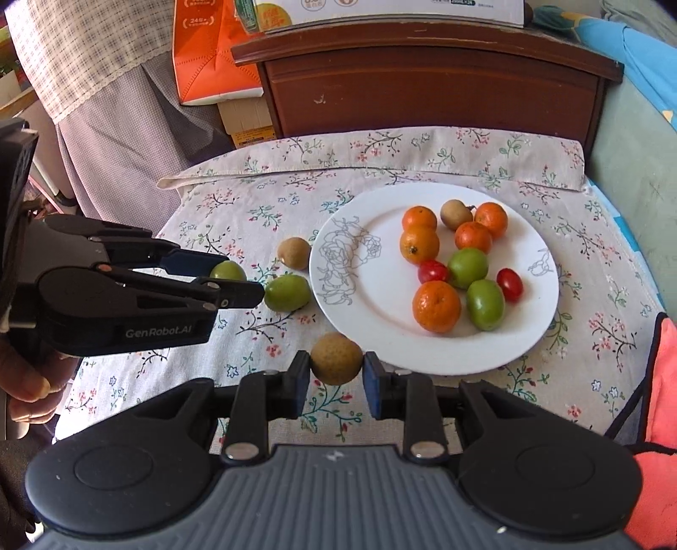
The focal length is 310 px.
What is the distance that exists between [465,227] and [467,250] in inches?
1.05

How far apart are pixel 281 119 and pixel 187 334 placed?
352mm

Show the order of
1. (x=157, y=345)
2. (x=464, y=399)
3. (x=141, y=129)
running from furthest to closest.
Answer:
(x=141, y=129), (x=157, y=345), (x=464, y=399)

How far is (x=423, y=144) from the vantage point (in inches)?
13.31

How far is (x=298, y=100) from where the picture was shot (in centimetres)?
35.3

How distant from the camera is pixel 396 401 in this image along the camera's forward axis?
0.09 meters

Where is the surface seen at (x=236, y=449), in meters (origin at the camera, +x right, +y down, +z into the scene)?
(-0.020, 0.034, 0.057)

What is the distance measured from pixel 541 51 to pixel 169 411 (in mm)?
432

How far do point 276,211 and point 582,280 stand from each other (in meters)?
0.32

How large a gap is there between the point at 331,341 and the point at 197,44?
0.54 meters

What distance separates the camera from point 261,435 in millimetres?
63

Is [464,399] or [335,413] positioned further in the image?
[335,413]

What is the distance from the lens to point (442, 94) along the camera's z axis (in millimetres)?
311

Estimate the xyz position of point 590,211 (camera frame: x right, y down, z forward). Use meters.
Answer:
(0.301, -0.086, 0.272)

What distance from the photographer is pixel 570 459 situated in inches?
1.72

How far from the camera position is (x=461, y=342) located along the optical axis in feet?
0.64

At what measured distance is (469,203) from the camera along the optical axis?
280 mm

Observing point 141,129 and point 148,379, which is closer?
point 148,379

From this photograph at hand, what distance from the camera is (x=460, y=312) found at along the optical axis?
0.638 feet

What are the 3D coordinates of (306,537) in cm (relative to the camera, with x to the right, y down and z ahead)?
(-0.4, 3.8, 3.6)

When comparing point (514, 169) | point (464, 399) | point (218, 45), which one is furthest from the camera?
point (218, 45)

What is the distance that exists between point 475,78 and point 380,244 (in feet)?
0.80
